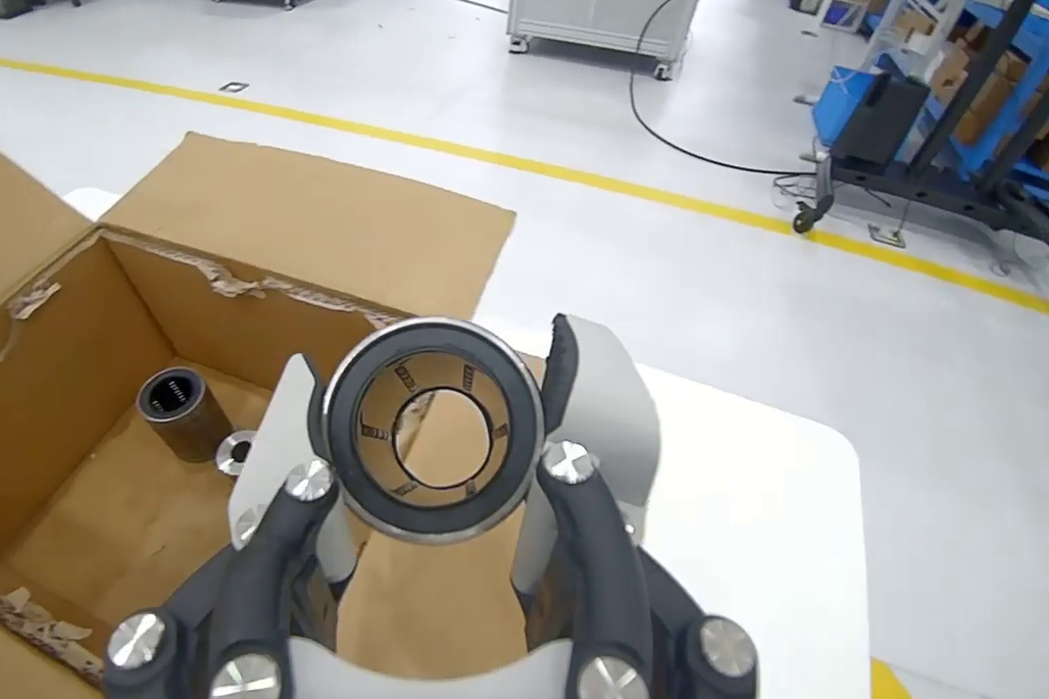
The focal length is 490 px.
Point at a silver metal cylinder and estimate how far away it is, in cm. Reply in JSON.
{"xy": [176, 401], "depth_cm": 38.8}
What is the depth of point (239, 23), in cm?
304.1
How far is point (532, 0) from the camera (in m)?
2.362
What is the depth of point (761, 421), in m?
0.449
